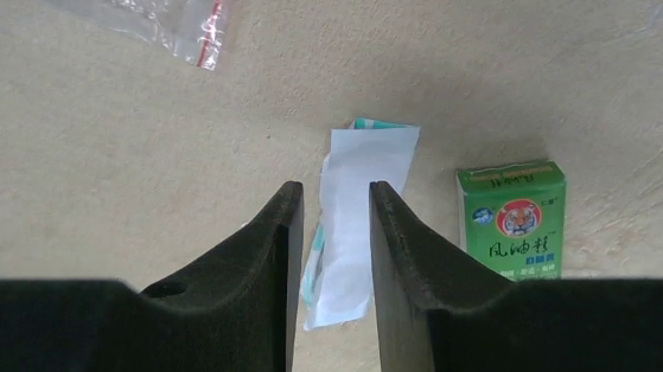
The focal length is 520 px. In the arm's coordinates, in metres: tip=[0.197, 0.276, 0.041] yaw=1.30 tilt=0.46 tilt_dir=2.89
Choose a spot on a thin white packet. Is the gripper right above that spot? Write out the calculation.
Thin white packet: at (368, 156)
Going straight down, the gripper lands at: (337, 143)
Error right in the picture ≈ 0.010 m
Error up in the picture ≈ -0.006 m
Picture right, in the arm's axes = (cos(yaw), sin(yaw)) = (cos(1.30), sin(1.30)) = (0.267, 0.964)
Picture up, in the arm's axes = (-sin(yaw), cos(yaw)) = (-0.964, 0.267)
Move = error right × picture right + error up × picture up = 0.010 × (0.267, 0.964) + (-0.006) × (-0.964, 0.267) = (0.008, 0.008) m
New position = tip + move = (0.197, 0.276) + (0.008, 0.008) = (0.205, 0.284) m
Length of the move = √(0.008² + 0.008²) = 0.011 m
Lined up (within 0.02 m)? 0.011 < 0.02, so yes
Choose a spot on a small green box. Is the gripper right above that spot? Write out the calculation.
Small green box: at (511, 196)
Going straight down, the gripper lands at: (337, 143)
Error right in the picture ≈ 0.058 m
Error up in the picture ≈ -0.013 m
Picture right, in the arm's axes = (cos(yaw), sin(yaw)) = (cos(1.30), sin(1.30)) = (0.267, 0.964)
Picture up, in the arm's axes = (-sin(yaw), cos(yaw)) = (-0.964, 0.267)
Move = error right × picture right + error up × picture up = 0.058 × (0.267, 0.964) + (-0.013) × (-0.964, 0.267) = (0.028, 0.052) m
New position = tip + move = (0.197, 0.276) + (0.028, 0.052) = (0.225, 0.328) m
Length of the move = √(0.028² + 0.052²) = 0.059 m
Lined up (within 0.02 m)? 0.059 ≥ 0.02, so no
